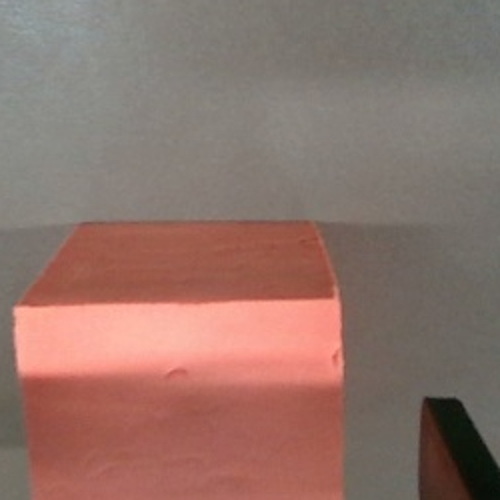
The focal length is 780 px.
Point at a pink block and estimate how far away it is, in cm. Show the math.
Position in the image: (179, 345)
Edges: (25, 405), (341, 401)
Apparent size = √((341 − 25)² + (405 − 401)²) = 316 px
Actual size ≈ 5.9 cm
Distance = focal length × actual size / apparent size = 780 × 5.9 / 316 = 14.6 cm
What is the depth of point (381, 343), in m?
0.209
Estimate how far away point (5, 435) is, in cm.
21.3
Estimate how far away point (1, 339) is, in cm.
20.9
